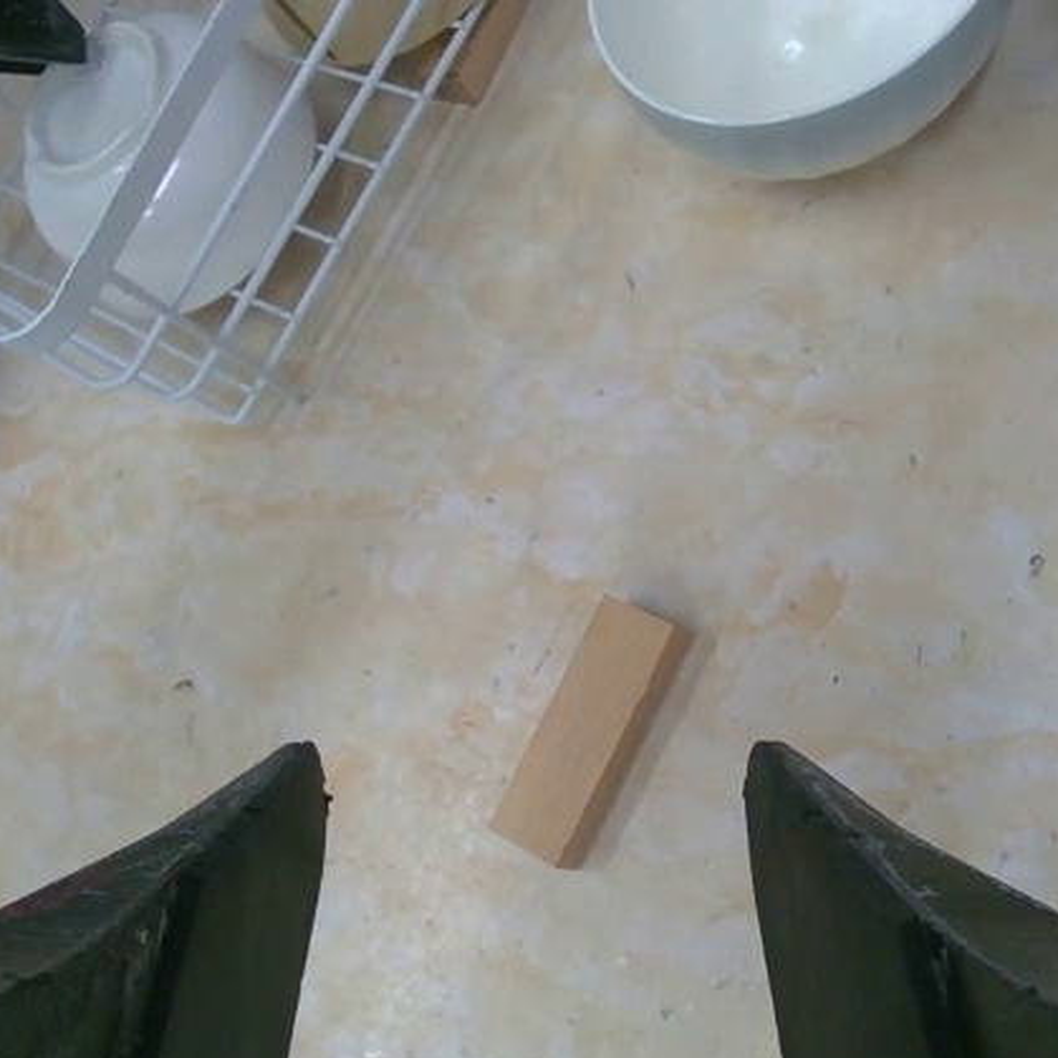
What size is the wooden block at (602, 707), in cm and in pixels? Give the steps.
True size: about 7.4 cm
Edge pixels: (530, 852), (649, 615)
Apparent size = sqrt((649 - 530)^2 + (852 - 615)^2) = 265 px
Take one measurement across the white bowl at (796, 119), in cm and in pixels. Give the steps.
True size: about 8.9 cm
Edge pixels: (624, 89), (960, 89)
Apparent size = 960 - 624 = 336 px
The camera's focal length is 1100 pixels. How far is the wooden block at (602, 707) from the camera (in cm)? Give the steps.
Depth = focal length * true size / apparent size = 1100 * 7.4 / 265 = 30.7 cm
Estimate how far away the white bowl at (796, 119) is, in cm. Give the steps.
Depth = focal length * true size / apparent size = 1100 * 8.9 / 336 = 29.1 cm
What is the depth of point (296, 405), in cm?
40.2
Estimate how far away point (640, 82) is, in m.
0.301
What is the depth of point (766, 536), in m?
0.315
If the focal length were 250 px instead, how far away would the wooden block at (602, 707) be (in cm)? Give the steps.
Depth = focal length * true size / apparent size = 250 * 7.4 / 265 = 7.0 cm
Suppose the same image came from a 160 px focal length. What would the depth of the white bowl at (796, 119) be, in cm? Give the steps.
Depth = focal length * true size / apparent size = 160 * 8.9 / 336 = 4.2 cm
